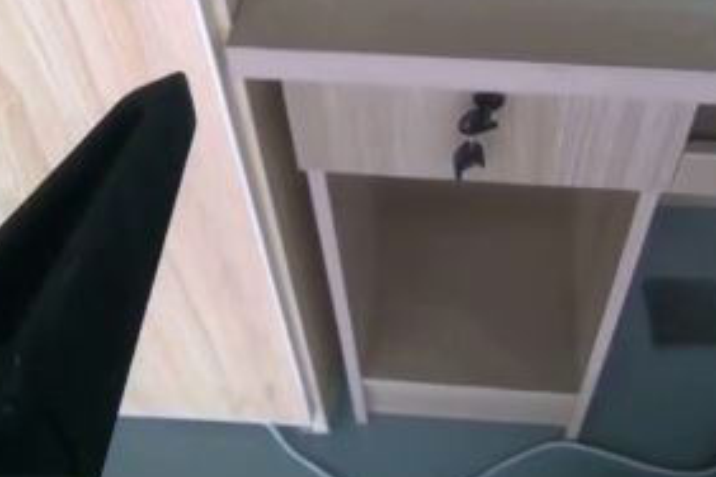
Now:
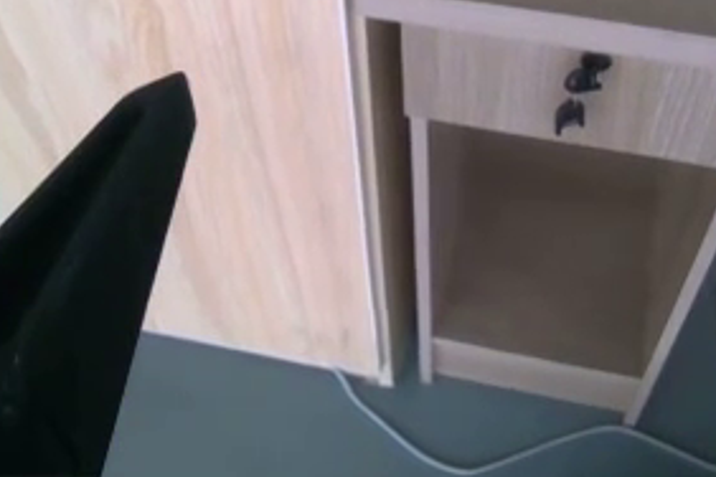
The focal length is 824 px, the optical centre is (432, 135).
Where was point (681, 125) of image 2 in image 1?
[584, 153]
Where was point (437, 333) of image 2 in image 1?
[367, 375]
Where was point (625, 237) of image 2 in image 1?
[547, 249]
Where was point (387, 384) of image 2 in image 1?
[322, 431]
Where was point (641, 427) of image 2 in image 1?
[583, 439]
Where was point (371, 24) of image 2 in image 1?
[250, 84]
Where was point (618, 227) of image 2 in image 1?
[538, 240]
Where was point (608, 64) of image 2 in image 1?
[501, 102]
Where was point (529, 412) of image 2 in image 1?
[470, 440]
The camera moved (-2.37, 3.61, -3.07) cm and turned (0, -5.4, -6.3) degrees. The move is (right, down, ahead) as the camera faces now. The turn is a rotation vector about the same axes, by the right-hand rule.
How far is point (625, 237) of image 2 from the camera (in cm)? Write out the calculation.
Same point in image 1: (547, 249)
Lens distortion: small
With the camera's turn undone = (547, 249) rotated by (0, 5.4, 6.3) degrees = (614, 267)
Parallax in y = 267 - 237 = 30 px
Pixels from centre = 267 - 135 = 132 px
Depth = (focal length · move down - pixels from centre · move ahead) / parallax = (824 · 3.61 - 132 · (-3.07)) / 30 = (2974.64 - (-405.24)) / 30 = 3379.88 / 30 = 112.7 cm
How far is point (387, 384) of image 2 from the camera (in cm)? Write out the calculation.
Same point in image 1: (322, 431)
Lens distortion: small
With the camera's turn undone = (322, 431) rotated by (0, 5.4, 6.3) degrees = (369, 419)
Parallax in y = 419 - 384 = 35 px
Pixels from centre = 419 - 135 = 284 px
Depth = (focal length · move down - pixels from centre · move ahead) / parallax = (824 · 3.61 - 284 · (-3.07)) / 35 = (2974.64 - (-871.88)) / 35 = 3846.52 / 35 = 109.9 cm
